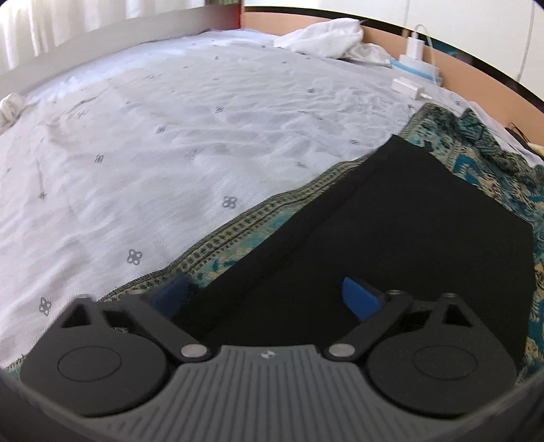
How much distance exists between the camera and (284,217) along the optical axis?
7.19 inches

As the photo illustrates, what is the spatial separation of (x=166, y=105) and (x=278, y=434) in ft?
1.268

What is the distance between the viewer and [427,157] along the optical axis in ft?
0.782

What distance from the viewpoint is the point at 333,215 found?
0.584 feet

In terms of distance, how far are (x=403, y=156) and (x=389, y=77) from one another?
33.1cm

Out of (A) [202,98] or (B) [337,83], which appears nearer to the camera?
(A) [202,98]

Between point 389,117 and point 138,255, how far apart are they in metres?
0.339

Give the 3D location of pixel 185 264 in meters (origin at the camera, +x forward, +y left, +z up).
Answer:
(0.154, 0.053, -0.029)

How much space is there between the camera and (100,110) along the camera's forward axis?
1.108ft

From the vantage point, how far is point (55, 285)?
13.1 centimetres

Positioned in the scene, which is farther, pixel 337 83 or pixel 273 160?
pixel 337 83

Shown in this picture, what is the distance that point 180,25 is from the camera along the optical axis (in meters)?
0.959

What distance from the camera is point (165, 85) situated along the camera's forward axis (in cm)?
38.7

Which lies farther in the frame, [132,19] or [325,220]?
[132,19]

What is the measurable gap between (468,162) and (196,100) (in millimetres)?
380

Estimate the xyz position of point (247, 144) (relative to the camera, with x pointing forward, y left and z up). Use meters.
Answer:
(0.252, 0.022, 0.076)

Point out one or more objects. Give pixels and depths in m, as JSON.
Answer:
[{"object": "pants", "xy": [391, 238], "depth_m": 0.155}, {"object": "white cloth", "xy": [323, 37], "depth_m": 0.564}, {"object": "white sheet", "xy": [153, 136], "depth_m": 0.264}, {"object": "rug", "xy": [238, 238], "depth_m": 0.170}]

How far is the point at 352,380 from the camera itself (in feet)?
0.148
